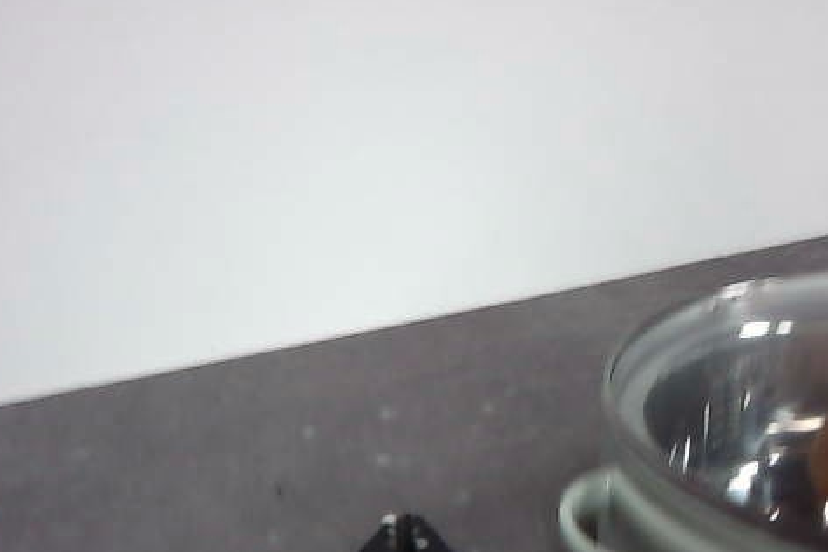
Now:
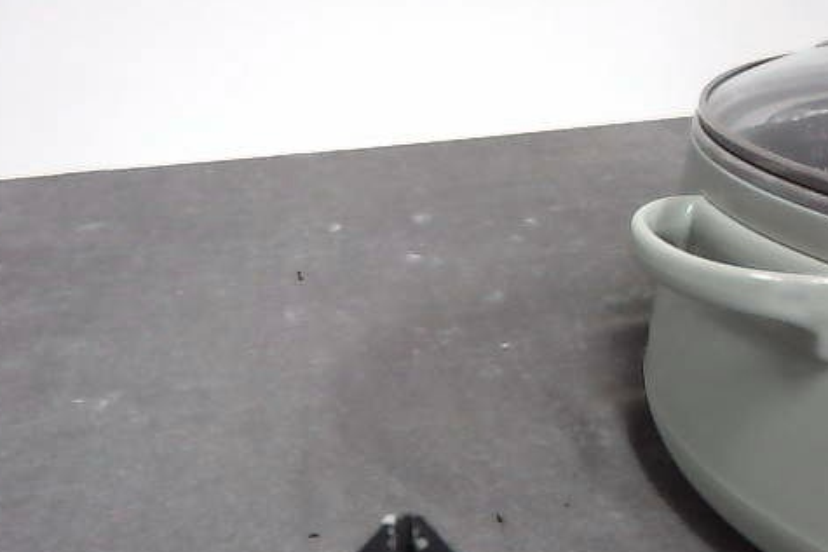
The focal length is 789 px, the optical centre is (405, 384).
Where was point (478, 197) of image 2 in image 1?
[438, 386]
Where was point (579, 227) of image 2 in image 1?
[532, 412]
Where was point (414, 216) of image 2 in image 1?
[380, 413]
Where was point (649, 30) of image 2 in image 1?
[575, 209]
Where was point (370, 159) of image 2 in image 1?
[335, 350]
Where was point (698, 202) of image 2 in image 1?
[614, 479]
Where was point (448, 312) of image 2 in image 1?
hidden
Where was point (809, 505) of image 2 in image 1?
out of view
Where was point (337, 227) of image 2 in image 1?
[310, 431]
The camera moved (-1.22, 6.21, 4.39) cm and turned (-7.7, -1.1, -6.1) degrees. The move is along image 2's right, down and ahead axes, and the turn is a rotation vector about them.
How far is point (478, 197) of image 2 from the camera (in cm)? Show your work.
In image 1: (438, 386)
Lens distortion: small
With the camera's turn undone = (438, 386) rotated by (7.7, 1.1, 6.1) degrees = (459, 284)
Parallax in y = 284 - 197 = 87 px
Pixels from centre = 284 - 384 = -100 px
Depth = (focal length * move down - pixels from centre * move ahead) / parallax = (789 * 6.21 - (-100) * 4.39) / 87 = (4899.69 - (-439)) / 87 = 5338.69 / 87 = 61.4 cm
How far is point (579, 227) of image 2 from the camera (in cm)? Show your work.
In image 1: (532, 412)
Lens distortion: small
With the camera's turn undone = (532, 412) rotated by (7.7, 1.1, 6.1) degrees = (550, 320)
Parallax in y = 320 - 227 = 93 px
Pixels from centre = 320 - 384 = -64 px
Depth = (focal length * move down - pixels from centre * move ahead) / parallax = (789 * 6.21 - (-64) * 4.39) / 93 = (4899.69 - (-280.96)) / 93 = 5180.65 / 93 = 55.7 cm
